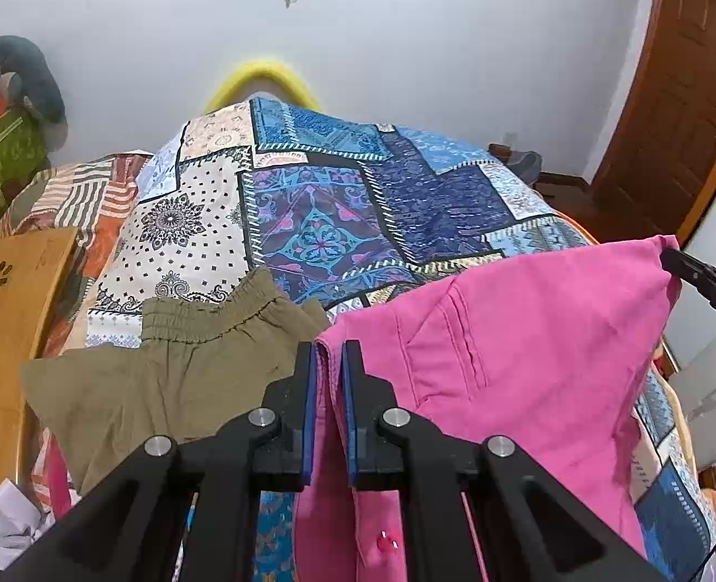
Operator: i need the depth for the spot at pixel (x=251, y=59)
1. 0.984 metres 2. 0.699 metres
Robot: 1
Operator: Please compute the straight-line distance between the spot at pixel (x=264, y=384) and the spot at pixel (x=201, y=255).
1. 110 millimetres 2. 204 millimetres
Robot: 2
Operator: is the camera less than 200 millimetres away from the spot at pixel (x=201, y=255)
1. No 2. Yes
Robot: 1
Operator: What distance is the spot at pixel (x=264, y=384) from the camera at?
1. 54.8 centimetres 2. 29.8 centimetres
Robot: 2
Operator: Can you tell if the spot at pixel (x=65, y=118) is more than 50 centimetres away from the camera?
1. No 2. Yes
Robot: 2
